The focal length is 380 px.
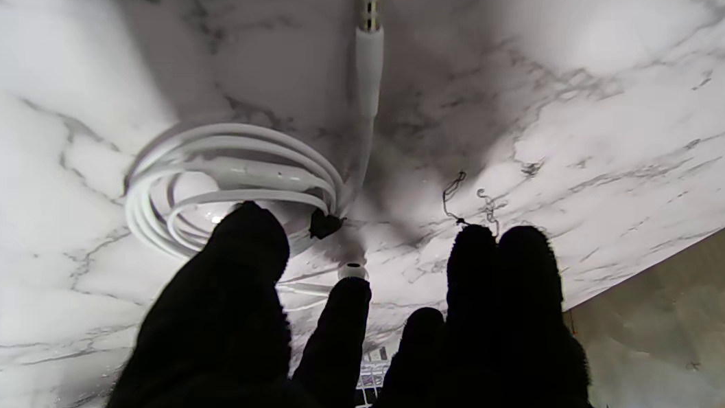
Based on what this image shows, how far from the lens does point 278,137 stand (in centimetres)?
10.4

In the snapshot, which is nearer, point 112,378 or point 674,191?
point 674,191

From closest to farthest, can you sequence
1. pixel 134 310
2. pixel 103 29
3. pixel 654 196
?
pixel 103 29 → pixel 134 310 → pixel 654 196

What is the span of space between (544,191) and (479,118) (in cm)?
7.3

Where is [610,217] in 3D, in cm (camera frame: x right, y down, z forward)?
(15.2, 0.8, 21.9)

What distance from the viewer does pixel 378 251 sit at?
18.2 centimetres

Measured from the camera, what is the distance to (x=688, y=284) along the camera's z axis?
20.89 inches

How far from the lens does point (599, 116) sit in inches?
5.19

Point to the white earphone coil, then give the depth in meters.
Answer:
[227, 185], 0.113 meters

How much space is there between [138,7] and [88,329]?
16.5cm

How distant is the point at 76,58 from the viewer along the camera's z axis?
0.078 m

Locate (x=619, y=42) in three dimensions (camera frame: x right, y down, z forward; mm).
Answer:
(74, -46, 105)

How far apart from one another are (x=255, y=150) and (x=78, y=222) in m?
0.061

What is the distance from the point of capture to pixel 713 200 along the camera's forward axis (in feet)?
0.784

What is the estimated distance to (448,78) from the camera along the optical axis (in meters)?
0.103

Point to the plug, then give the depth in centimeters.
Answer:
(369, 61), 9.1 centimeters

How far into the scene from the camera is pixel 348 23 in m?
0.084

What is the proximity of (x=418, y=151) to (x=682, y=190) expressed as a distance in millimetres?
191
